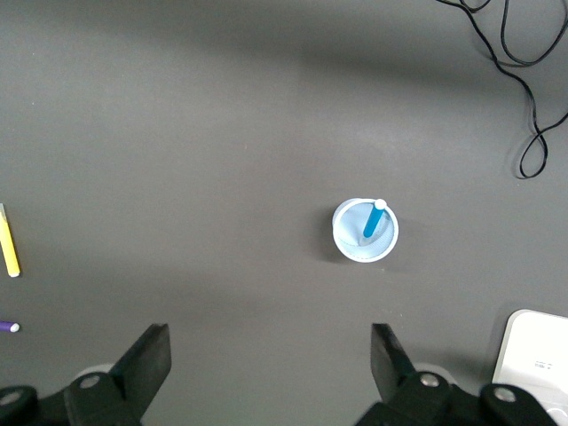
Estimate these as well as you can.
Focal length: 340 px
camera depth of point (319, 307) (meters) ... 0.59
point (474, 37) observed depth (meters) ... 0.54
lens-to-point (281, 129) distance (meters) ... 0.57
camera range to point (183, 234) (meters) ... 0.59
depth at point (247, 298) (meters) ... 0.60
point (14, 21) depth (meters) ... 0.57
